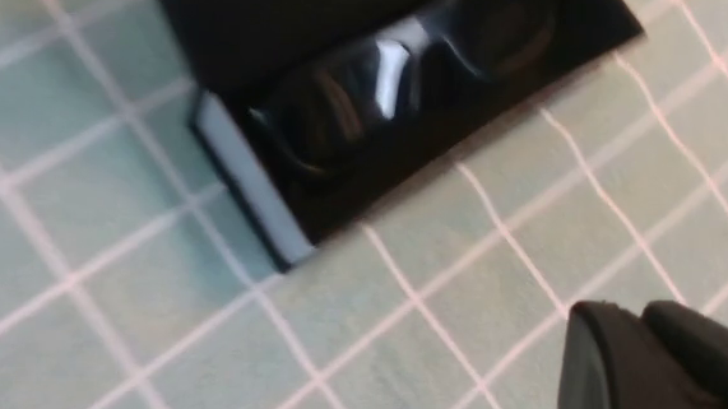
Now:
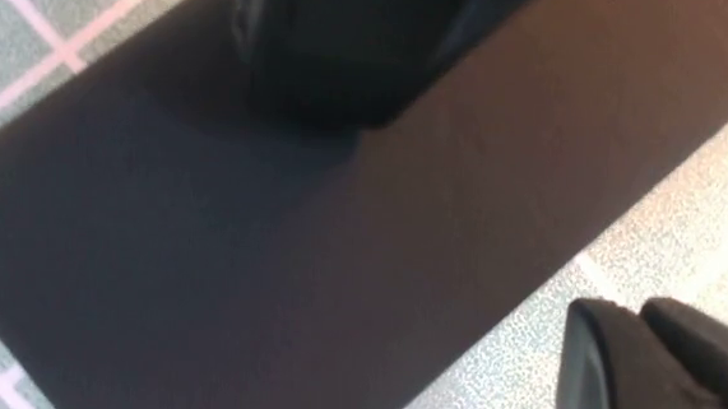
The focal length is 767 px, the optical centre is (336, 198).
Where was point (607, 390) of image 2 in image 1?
on the gripper
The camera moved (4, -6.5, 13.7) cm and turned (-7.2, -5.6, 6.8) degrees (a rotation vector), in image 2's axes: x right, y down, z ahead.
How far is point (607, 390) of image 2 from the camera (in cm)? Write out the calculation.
In image 1: it moves with the camera, so can't triangulate
Estimated depth ≈ 8.6 cm
